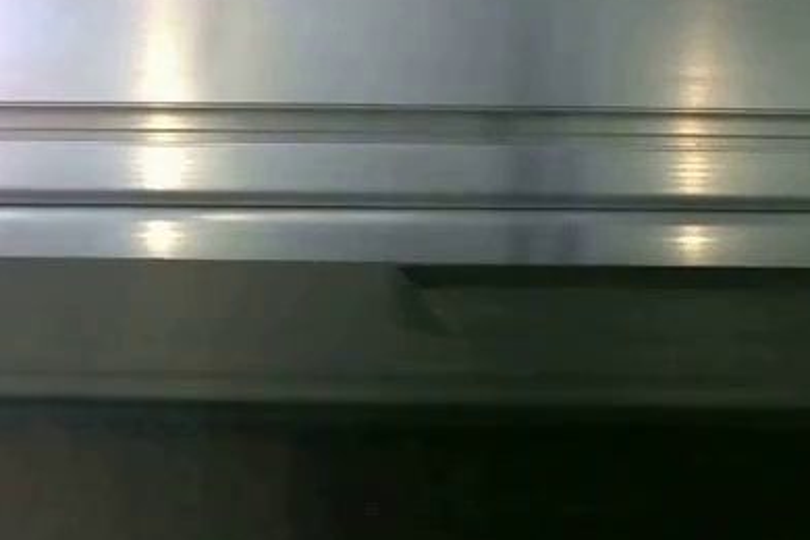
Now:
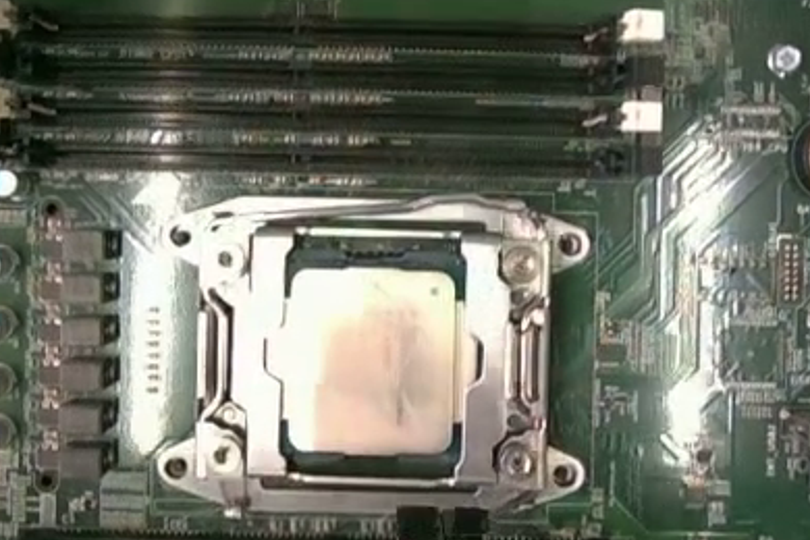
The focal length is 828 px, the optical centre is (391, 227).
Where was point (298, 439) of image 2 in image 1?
out of view
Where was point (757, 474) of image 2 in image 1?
out of view
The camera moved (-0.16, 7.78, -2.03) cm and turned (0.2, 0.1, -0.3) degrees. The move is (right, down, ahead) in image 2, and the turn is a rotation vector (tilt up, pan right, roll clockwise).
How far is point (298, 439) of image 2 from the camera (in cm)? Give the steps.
In image 1: out of view, so can't triangulate
Depth by eye: about 19.2 cm
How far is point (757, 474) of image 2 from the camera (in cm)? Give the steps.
In image 1: out of view, so can't triangulate
Depth by eye: about 20.0 cm
